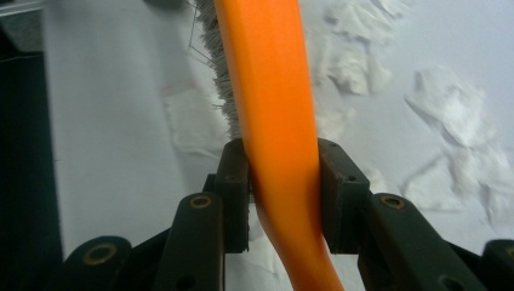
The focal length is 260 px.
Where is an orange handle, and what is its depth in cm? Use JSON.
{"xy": [260, 23], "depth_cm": 7.2}
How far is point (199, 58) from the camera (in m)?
0.22
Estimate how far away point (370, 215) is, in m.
0.07
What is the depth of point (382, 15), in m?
0.25
